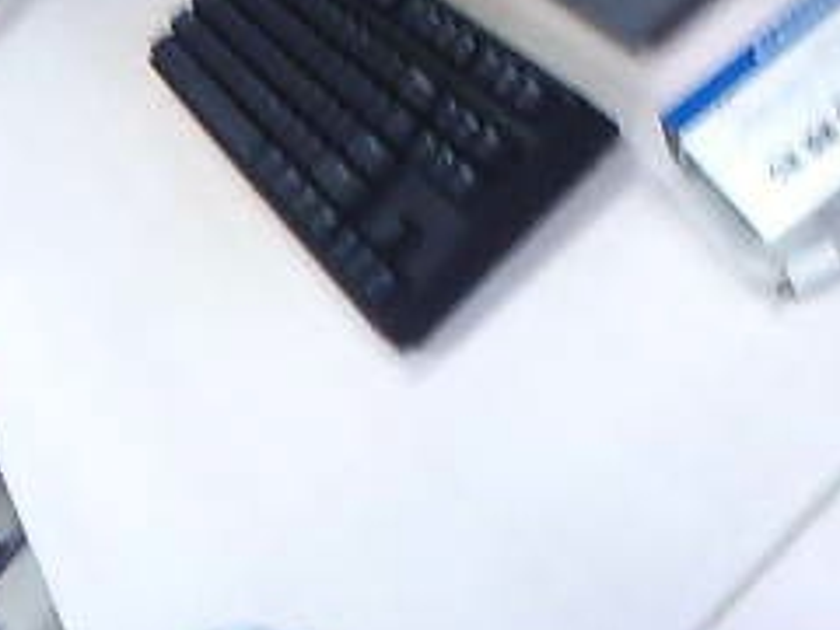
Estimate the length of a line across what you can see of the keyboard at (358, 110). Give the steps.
Physical span: about 13.3 cm
Endpoints: (269, 200), (457, 12)
Span in pixels = sqrt((457 - 269)^2 + (200 - 12)^2) = 266 px
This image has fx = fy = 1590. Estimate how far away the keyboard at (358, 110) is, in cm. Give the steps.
Depth = focal length * physical span / span in pixels = 1590 * 13.3 / 266 = 79.5 cm
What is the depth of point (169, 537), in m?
0.71
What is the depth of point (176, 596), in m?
0.69
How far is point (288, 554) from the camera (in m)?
0.66
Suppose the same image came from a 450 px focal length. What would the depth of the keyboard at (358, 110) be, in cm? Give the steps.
Depth = focal length * physical span / span in pixels = 450 * 13.3 / 266 = 22.5 cm
